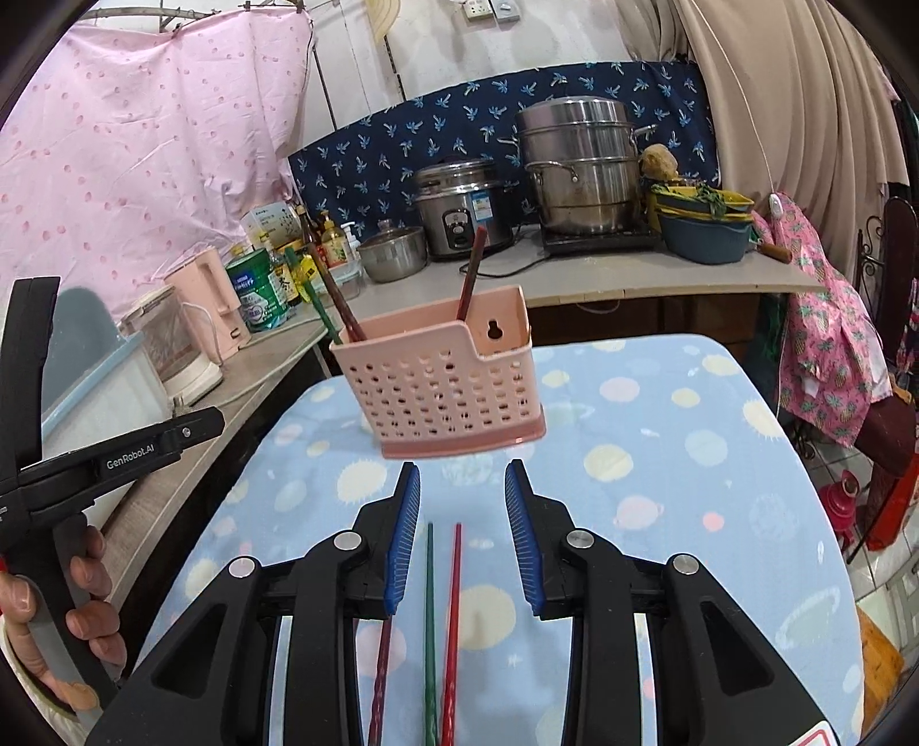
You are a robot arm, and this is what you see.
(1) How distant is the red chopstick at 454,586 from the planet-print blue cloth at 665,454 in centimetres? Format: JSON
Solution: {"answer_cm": 22.4}
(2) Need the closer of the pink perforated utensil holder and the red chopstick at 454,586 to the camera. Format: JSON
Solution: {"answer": "red chopstick"}
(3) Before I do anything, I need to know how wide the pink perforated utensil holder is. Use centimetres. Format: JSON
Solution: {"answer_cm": 17.9}
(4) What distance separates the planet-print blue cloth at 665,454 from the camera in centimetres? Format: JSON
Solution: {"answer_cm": 29.4}
